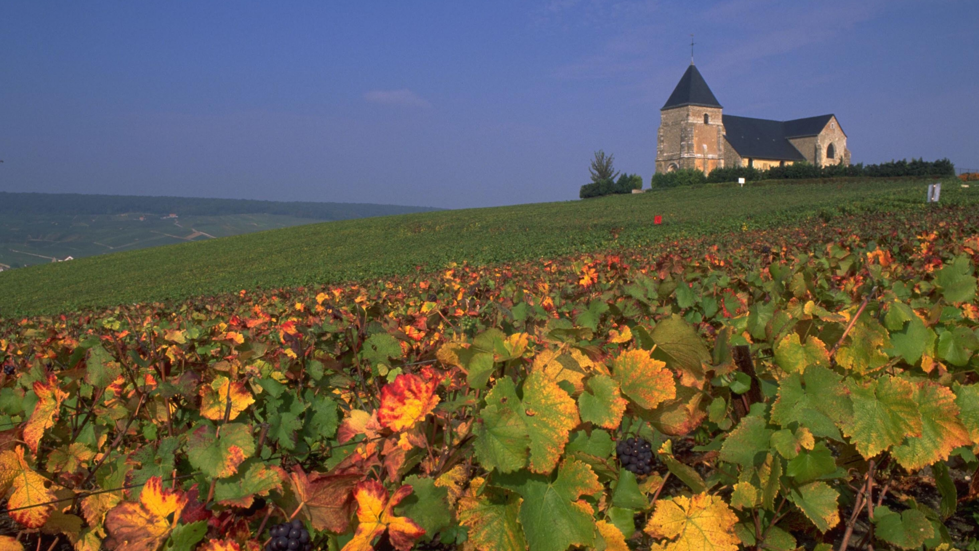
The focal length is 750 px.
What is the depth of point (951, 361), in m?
0.939
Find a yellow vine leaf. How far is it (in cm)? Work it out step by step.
Pixel: (43, 411)
Opposite edges: (30, 450), (55, 377)
Span in pixels = sqrt((55 - 30)^2 + (450 - 377)^2) = 77 px
Physical span: about 9.7 cm
Depth = focal length * physical span / span in pixels = 750 * 9.7 / 77 = 94.5 cm
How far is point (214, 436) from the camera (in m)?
0.925
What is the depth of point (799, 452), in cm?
92.3
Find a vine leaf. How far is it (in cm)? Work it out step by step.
Pixel: (525, 424)
Opposite edges: (480, 459), (567, 393)
Span in pixels = sqrt((567 - 480)^2 + (459 - 393)^2) = 109 px
Physical span: about 13.4 cm
Depth = focal length * physical span / span in pixels = 750 * 13.4 / 109 = 92.2 cm
